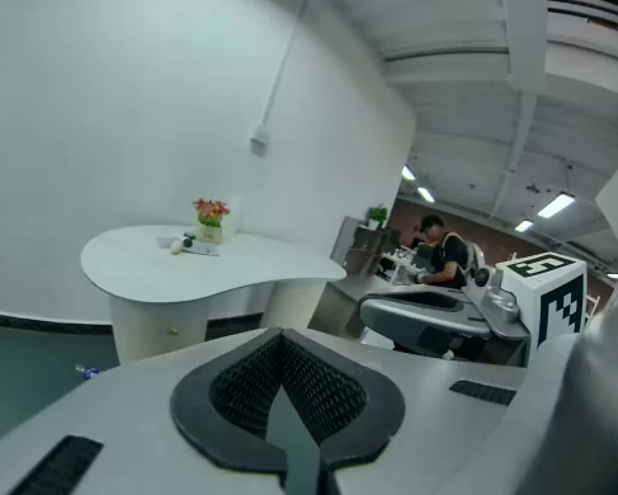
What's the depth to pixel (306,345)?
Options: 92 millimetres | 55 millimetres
92 millimetres
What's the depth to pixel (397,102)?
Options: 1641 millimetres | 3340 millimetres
1641 millimetres
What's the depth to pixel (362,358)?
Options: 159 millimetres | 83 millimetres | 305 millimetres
83 millimetres
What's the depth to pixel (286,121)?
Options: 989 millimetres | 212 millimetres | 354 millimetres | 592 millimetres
989 millimetres
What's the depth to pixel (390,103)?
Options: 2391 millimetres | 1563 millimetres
1563 millimetres
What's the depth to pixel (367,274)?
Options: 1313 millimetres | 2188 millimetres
2188 millimetres
